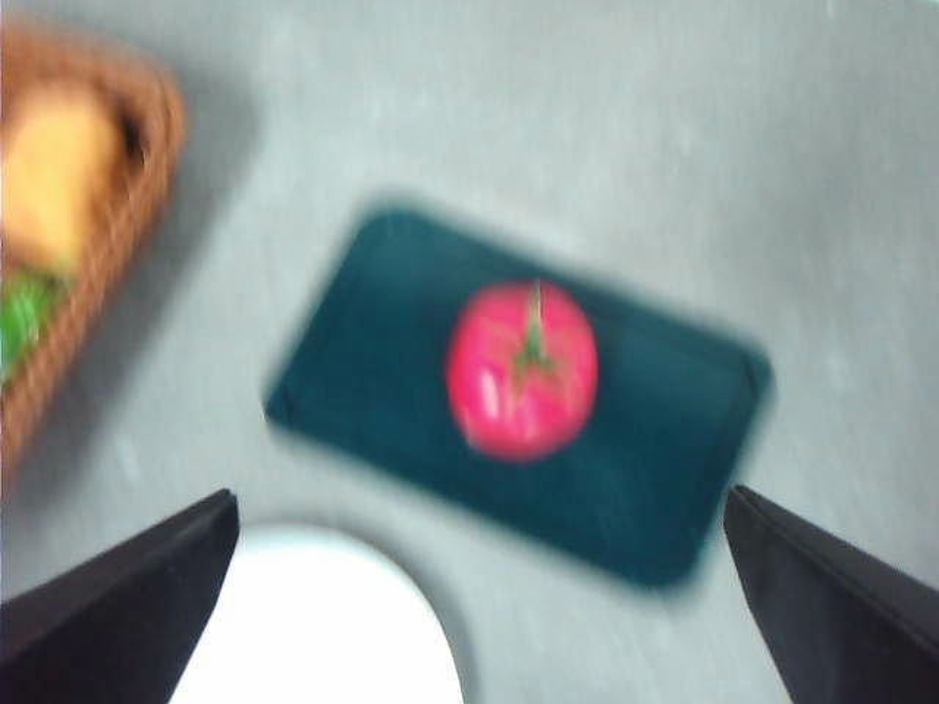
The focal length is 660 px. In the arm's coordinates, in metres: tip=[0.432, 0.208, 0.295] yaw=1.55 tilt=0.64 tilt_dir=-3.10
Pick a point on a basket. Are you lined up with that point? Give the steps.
Basket: pixel (138, 87)
Where the gripper would land if it went straight down: (498, 522)
Error right in the picture: about -0.194 m
Error up in the picture: about 0.225 m
Picture right, in the arm's axes = (cos(yaw), sin(yaw)) = (cos(1.55), sin(1.55)) = (0.021, 1.000)
Picture up, in the arm's axes = (-sin(yaw), cos(yaw)) = (-1.000, 0.021)
Move = error right * picture right + error up * picture up = -0.194 * (0.021, 1.000) + 0.225 * (-1.000, 0.021) = (-0.229, -0.189) m
Goal = tip + move = (0.432, 0.208) + (-0.229, -0.189) = (0.203, 0.019) m
Length of the move = sqrt((-0.229)^2 + (-0.189)^2) = 0.297 m
Lined up (within 0.02 m)? 0.297 >= 0.02, so no
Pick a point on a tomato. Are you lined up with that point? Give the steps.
Tomato: pixel (523, 365)
Where the gripper would land if it went straight down: (498, 522)
Error right in the picture: about 0.012 m
Error up in the picture: about 0.073 m
Picture right, in the arm's axes = (cos(yaw), sin(yaw)) = (cos(1.55), sin(1.55)) = (0.021, 1.000)
Picture up, in the arm's axes = (-sin(yaw), cos(yaw)) = (-1.000, 0.021)
Move = error right * picture right + error up * picture up = 0.012 * (0.021, 1.000) + 0.073 * (-1.000, 0.021) = (-0.073, 0.014) m
Goal = tip + move = (0.432, 0.208) + (-0.073, 0.014) = (0.359, 0.222) m
Length of the move = sqrt((-0.073)^2 + 0.014^2) = 0.074 m
Lined up (within 0.02 m)? 0.074 >= 0.02, so no
